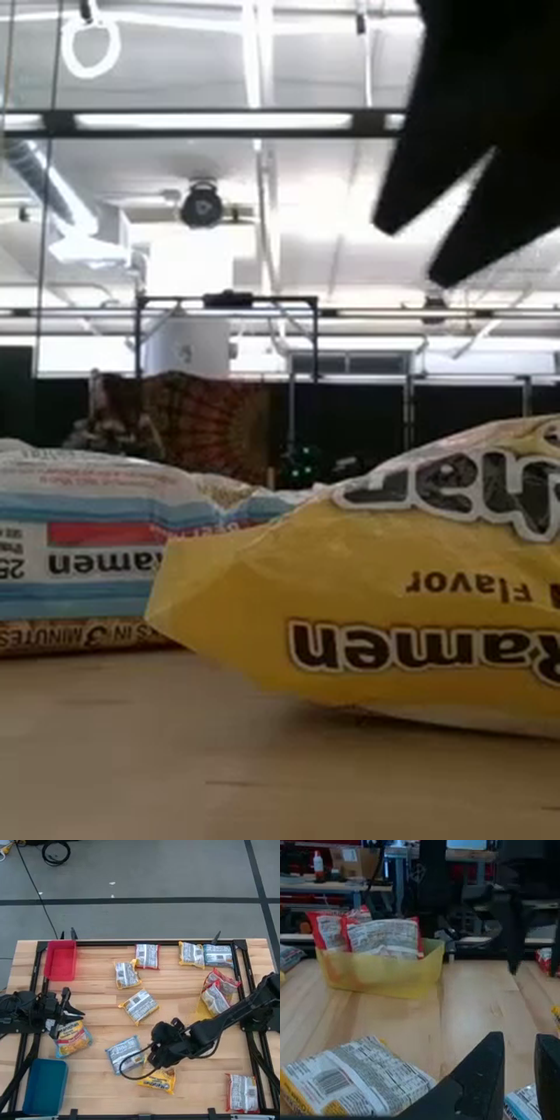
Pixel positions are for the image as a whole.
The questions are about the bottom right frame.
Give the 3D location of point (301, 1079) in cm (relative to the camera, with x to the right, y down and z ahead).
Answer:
(-10.3, 8.9, 34.0)

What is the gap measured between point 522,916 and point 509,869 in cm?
5.9

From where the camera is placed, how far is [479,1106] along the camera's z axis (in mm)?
61

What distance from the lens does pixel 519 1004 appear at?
1.814ft

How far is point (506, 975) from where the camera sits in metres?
0.669

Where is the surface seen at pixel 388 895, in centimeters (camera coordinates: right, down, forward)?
(-22.7, -64.7, 284.6)

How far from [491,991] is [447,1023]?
0.445 feet

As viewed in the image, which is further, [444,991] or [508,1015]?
[444,991]

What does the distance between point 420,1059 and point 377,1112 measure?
12.8 cm

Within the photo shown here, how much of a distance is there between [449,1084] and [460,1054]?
1.197 ft

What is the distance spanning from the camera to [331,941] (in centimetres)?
60.6

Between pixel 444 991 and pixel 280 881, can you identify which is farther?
pixel 280 881

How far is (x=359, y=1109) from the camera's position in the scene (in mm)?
303

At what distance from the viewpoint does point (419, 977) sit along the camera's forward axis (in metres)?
0.563

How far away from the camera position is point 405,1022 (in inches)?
19.88

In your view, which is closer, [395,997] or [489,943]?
[395,997]

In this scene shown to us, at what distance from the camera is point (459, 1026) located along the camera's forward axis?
19.42 inches
